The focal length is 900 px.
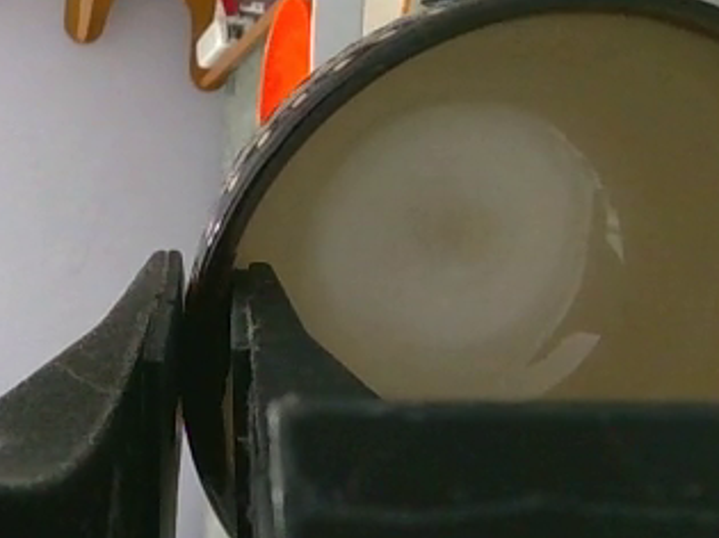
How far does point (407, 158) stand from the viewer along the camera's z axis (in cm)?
15.4

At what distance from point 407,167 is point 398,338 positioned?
0.032 metres

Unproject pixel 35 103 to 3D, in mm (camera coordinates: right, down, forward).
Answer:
(-344, -175, 911)

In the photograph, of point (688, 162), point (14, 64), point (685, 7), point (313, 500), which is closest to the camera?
point (313, 500)

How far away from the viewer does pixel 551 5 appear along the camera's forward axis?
0.130m

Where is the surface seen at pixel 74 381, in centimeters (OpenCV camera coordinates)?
(-2.9, 1.1, 8.9)

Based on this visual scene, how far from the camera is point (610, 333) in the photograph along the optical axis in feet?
0.566

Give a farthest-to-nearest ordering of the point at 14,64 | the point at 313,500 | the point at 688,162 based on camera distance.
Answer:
the point at 14,64, the point at 688,162, the point at 313,500

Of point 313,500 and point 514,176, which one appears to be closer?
point 313,500

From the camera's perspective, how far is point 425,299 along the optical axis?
6.54 inches

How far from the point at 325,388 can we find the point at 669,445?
5.5 cm

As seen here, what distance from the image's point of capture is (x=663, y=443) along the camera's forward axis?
3.6 cm

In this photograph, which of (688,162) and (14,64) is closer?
(688,162)

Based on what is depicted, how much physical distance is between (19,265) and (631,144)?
86.7 centimetres

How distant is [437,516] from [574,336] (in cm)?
14.4

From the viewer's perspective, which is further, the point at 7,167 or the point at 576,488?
the point at 7,167

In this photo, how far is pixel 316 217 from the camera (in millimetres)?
152

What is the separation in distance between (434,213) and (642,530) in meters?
0.128

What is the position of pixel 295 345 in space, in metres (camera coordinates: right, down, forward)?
(-0.007, 0.008, 0.102)

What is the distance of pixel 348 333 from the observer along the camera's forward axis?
0.162 meters

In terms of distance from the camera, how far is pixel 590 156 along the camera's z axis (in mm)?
159

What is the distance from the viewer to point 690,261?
165mm

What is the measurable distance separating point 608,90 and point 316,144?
0.048m
